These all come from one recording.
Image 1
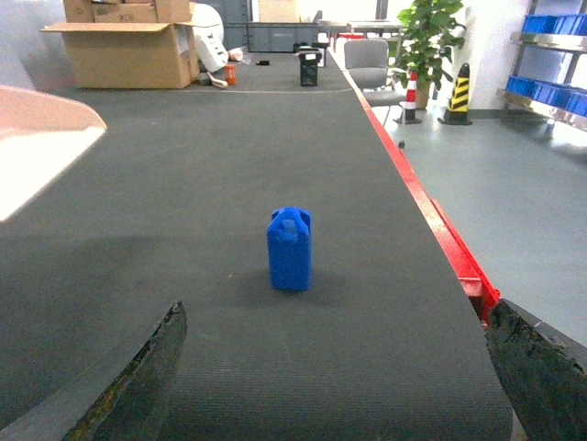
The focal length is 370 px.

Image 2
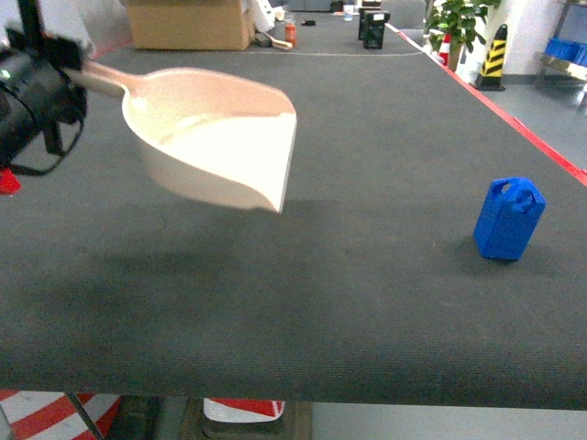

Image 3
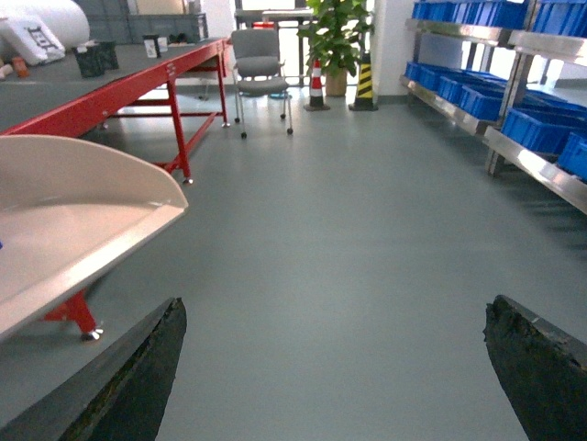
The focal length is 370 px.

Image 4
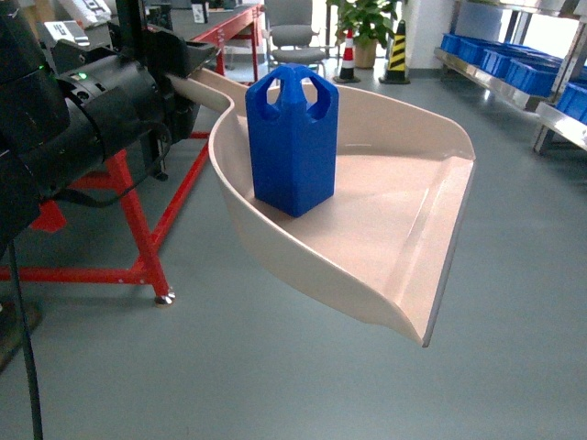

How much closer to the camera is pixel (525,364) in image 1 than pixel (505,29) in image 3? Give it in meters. 2.11
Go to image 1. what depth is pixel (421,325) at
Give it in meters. 0.38
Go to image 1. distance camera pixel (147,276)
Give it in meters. 0.46
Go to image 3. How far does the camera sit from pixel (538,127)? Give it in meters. 1.95
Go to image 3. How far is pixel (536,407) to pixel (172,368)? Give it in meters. 0.09
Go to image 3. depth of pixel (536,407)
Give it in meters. 0.08
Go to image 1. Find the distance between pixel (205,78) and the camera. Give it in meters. 1.62
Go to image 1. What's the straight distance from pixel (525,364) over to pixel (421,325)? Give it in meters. 0.32
